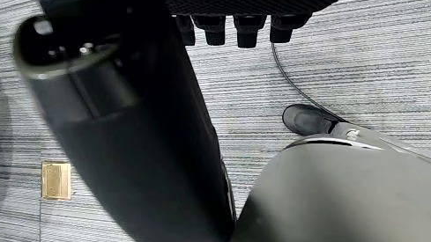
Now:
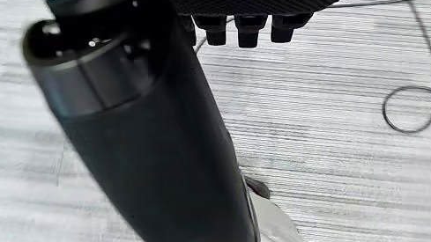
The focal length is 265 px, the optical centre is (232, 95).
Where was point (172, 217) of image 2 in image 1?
on the gripper
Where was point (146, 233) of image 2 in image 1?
on the gripper
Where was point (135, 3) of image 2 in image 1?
on the gripper
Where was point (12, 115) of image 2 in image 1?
hidden
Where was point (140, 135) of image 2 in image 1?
on the gripper
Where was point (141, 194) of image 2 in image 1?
on the gripper
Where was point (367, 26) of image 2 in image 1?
out of view
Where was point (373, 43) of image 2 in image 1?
out of view
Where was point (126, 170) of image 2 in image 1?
on the gripper
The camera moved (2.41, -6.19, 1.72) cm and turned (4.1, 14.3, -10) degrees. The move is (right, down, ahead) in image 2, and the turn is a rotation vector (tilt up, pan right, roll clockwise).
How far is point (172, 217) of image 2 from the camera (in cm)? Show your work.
In image 1: it moves with the camera, so can't triangulate
Depth ≈ 7.2 cm
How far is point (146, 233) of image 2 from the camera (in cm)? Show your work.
In image 1: it moves with the camera, so can't triangulate
Depth ≈ 7.3 cm
